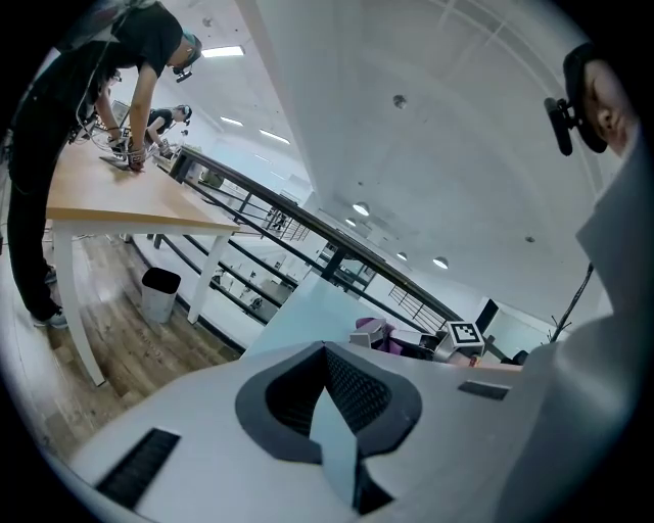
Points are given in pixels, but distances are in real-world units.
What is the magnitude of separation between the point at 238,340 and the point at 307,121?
2953mm

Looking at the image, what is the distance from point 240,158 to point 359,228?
18.286ft

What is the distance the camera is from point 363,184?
4238mm

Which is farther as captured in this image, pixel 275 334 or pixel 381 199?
pixel 381 199

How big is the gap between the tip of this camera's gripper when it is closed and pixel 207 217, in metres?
0.80

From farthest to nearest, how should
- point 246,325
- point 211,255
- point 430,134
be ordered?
point 430,134
point 246,325
point 211,255

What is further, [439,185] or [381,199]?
[381,199]

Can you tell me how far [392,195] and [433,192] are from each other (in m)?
1.20

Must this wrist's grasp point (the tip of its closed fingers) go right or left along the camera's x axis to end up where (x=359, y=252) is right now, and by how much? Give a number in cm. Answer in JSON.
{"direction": "right", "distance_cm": 18.3}

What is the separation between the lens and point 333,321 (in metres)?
0.47

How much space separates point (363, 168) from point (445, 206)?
2269 millimetres

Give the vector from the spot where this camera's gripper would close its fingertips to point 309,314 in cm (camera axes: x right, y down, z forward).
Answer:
(-5.6, 8.9, 30.9)

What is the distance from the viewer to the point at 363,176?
3906 millimetres

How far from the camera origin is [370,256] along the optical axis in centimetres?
89.1

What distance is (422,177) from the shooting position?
111.44 inches

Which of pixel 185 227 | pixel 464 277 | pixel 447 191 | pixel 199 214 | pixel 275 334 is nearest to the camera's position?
pixel 275 334

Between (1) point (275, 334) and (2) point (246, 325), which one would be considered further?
(2) point (246, 325)

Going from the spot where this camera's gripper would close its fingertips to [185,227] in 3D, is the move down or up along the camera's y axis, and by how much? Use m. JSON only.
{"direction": "up", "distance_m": 0.188}

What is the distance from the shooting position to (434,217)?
3.62 metres

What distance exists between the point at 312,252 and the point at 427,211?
5.29m

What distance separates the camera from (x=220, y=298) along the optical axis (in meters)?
1.13

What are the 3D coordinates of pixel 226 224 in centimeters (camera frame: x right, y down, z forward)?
(-50.9, -19.9, 69.6)

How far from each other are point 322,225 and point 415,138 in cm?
290.3

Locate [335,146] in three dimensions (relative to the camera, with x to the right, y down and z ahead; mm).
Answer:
(204, -2581, 2941)

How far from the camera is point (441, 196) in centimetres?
291.5

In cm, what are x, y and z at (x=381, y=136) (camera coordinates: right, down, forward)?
(108.8, -250.6, 245.1)

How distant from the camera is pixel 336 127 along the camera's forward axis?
2.38 m
